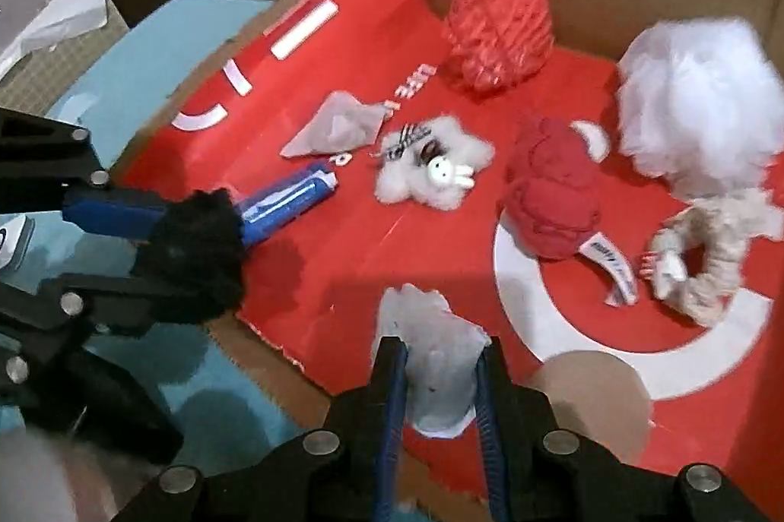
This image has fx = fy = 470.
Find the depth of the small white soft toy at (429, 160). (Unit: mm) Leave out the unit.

234

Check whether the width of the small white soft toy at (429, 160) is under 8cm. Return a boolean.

true

